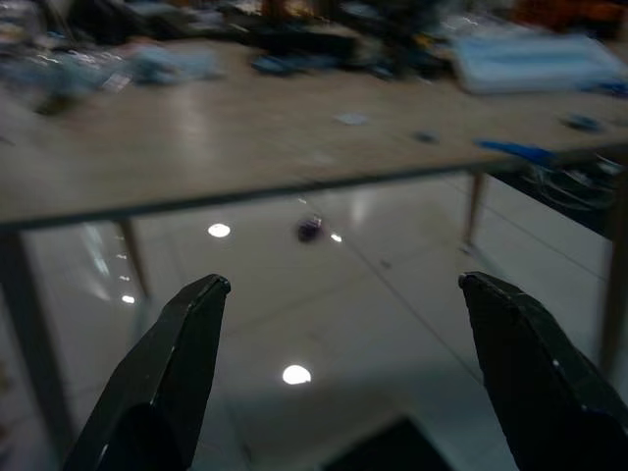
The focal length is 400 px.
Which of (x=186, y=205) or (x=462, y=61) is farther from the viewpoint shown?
(x=462, y=61)

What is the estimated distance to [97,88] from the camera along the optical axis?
2.074ft

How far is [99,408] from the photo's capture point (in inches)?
2.76

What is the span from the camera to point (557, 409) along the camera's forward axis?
69 millimetres

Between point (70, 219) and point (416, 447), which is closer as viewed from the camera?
point (70, 219)

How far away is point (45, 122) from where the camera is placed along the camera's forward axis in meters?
0.518

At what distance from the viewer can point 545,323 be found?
7.9cm

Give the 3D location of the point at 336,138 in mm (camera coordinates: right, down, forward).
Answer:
(21, -114, 483)

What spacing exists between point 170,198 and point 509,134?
39.7cm

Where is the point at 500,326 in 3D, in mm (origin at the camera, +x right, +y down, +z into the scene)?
(40, 20, 88)

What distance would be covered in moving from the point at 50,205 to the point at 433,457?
2.588 feet

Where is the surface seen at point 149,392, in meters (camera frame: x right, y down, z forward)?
(-0.028, 0.027, 0.067)

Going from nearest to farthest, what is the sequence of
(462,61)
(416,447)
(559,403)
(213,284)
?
(559,403), (213,284), (462,61), (416,447)

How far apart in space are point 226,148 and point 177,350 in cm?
41.7

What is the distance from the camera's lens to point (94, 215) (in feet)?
1.228

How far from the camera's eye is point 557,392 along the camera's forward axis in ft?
0.229

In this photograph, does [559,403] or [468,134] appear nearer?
[559,403]

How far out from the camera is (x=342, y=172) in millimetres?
420

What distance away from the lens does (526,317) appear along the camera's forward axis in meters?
0.082

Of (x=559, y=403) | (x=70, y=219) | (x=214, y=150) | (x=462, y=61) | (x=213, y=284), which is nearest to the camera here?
(x=559, y=403)

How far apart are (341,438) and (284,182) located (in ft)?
2.089

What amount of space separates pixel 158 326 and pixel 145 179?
367 mm
